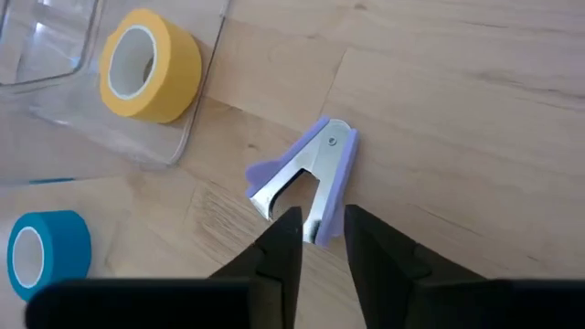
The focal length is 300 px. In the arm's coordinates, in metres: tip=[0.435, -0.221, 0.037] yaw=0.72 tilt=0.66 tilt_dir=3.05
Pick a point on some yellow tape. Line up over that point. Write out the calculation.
Yellow tape: at (149, 45)
Going straight down, the gripper lands at: (335, 214)
Error right in the picture ≈ -0.113 m
Error up in the picture ≈ 0.097 m
Picture right, in the arm's axes = (cos(yaw), sin(yaw)) = (cos(0.72), sin(0.72)) = (0.752, 0.659)
Picture up, in the arm's axes = (-sin(yaw), cos(yaw)) = (-0.659, 0.752)
Move = error right · picture right + error up · picture up = -0.113 · (0.752, 0.659) + 0.097 · (-0.659, 0.752) = (-0.149, -0.002) m
New position = tip + move = (0.435, -0.221) + (-0.149, -0.002) = (0.286, -0.223) m
Distance to move = √((-0.149)² + (-0.002)²) = 0.149 m
Lined up before moving (within 0.02 m)? 0.149 ≥ 0.02, so no
